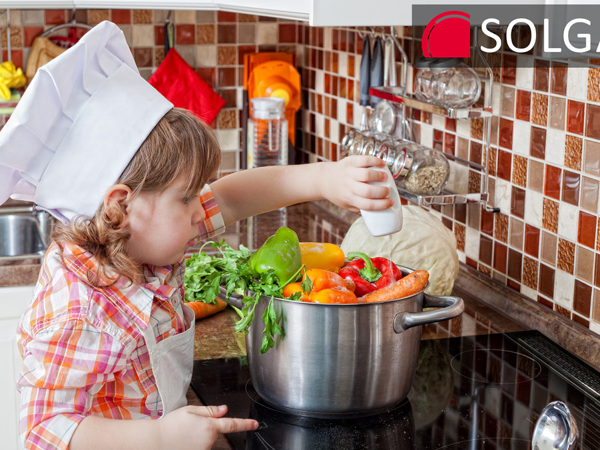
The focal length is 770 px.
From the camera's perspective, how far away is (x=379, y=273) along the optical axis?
108cm

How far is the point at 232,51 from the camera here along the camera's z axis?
91.6 inches

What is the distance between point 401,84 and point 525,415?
0.92m

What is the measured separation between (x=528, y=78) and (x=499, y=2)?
0.54ft

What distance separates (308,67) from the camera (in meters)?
2.29

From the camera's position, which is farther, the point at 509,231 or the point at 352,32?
the point at 352,32

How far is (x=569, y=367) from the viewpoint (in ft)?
3.79

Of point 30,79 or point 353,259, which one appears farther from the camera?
point 30,79

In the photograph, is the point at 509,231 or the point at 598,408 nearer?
the point at 598,408

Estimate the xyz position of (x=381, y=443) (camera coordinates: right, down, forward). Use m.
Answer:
(0.10, 0.26, 0.92)

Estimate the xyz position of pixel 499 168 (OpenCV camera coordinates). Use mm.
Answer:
(353, -100, 1392)

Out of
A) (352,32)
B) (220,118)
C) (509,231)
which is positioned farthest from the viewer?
(220,118)

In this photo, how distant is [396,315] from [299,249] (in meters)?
0.18

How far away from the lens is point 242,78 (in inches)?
92.8

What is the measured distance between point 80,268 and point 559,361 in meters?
0.73

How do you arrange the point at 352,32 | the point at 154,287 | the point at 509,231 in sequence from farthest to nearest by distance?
the point at 352,32 → the point at 509,231 → the point at 154,287

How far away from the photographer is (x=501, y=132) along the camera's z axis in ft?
4.52

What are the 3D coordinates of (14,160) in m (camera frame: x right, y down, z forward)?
(-0.30, -0.07, 0.80)

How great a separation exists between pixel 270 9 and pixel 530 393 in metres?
0.72

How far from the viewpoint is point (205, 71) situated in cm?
232

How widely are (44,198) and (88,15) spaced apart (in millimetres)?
1472

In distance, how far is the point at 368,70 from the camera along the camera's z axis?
1790mm

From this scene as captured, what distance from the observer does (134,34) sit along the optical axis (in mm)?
2225
